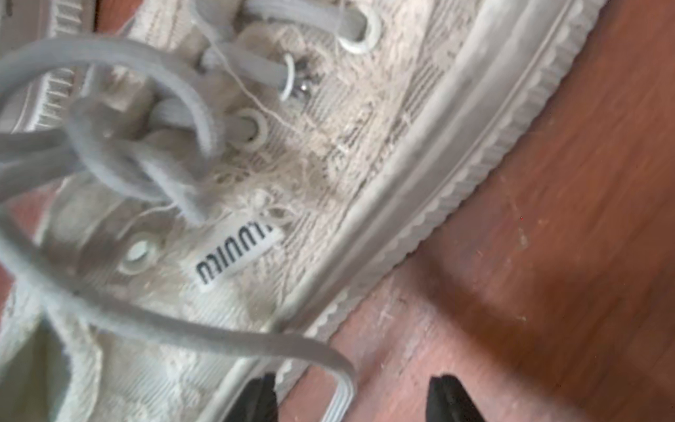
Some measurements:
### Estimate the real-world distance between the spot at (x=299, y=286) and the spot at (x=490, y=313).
54 mm.

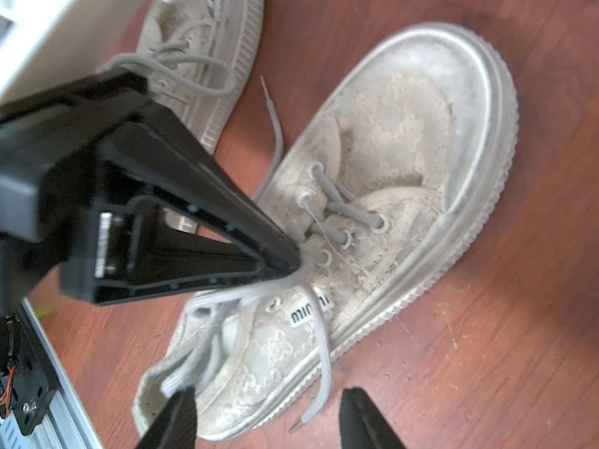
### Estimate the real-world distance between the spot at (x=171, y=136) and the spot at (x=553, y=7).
190 mm.

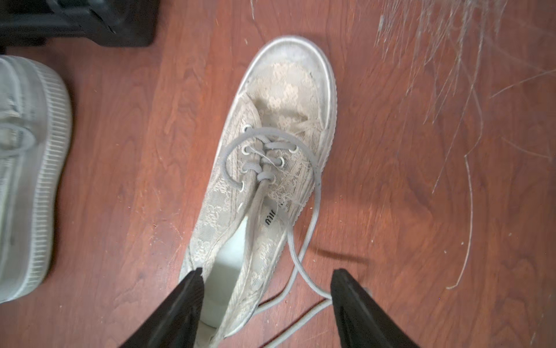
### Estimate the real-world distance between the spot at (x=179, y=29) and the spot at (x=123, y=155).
151 mm.

